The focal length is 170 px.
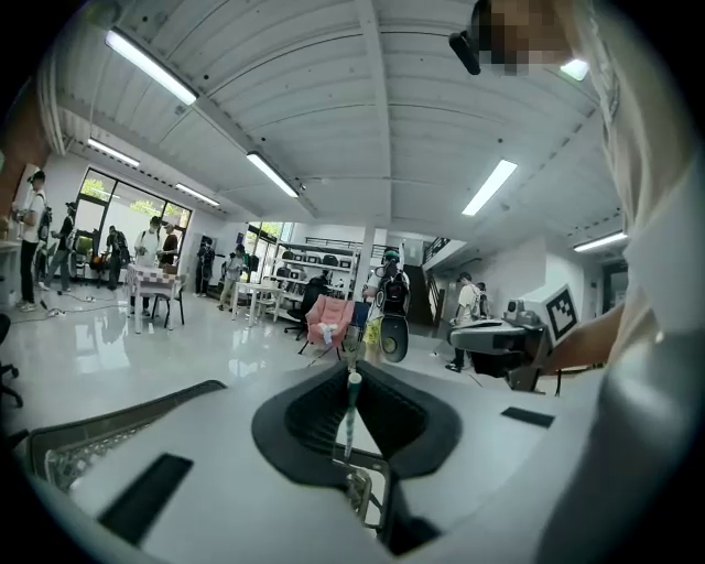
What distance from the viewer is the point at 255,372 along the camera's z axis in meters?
1.53

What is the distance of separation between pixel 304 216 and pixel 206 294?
3842 mm

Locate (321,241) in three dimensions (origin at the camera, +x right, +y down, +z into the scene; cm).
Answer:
(-97.2, -119.9, 494.4)

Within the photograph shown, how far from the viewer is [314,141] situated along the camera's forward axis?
1844mm

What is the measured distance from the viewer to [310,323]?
2.33m

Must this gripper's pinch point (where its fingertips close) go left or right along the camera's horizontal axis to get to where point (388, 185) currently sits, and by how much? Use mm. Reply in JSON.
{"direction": "right", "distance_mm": 535}

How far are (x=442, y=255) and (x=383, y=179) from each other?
10.701ft

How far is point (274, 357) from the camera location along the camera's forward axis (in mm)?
2005

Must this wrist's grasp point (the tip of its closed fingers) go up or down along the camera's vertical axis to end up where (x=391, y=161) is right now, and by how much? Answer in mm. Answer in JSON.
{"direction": "up", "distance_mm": 1742}

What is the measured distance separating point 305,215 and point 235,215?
8.510 ft

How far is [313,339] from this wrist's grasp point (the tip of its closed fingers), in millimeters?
2385

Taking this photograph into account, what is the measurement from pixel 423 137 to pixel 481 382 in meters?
3.51

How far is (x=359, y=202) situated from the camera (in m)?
3.37

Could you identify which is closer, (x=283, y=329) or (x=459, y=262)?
(x=283, y=329)

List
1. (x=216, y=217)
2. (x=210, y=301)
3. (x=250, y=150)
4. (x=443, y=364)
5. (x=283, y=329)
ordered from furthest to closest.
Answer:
1. (x=216, y=217)
2. (x=210, y=301)
3. (x=283, y=329)
4. (x=443, y=364)
5. (x=250, y=150)

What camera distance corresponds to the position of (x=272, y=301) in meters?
3.64

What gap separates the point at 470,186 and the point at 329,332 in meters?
3.07

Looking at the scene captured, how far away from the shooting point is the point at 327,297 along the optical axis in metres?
2.93

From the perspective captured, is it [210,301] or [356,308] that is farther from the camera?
[210,301]

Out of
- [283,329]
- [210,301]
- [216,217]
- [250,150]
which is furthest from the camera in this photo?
[216,217]

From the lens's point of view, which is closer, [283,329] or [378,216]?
[283,329]

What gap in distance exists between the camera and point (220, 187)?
306.9 centimetres

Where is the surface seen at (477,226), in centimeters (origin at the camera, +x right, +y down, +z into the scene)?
(279.7, -123.2, 313.5)

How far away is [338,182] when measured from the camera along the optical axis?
108.76 inches

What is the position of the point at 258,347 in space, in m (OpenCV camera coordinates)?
(-1.385, 0.976, 2.151)

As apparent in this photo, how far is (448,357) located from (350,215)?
158.01 inches

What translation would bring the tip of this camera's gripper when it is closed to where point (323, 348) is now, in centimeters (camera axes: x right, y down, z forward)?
(-50.4, 107.9, 253.3)
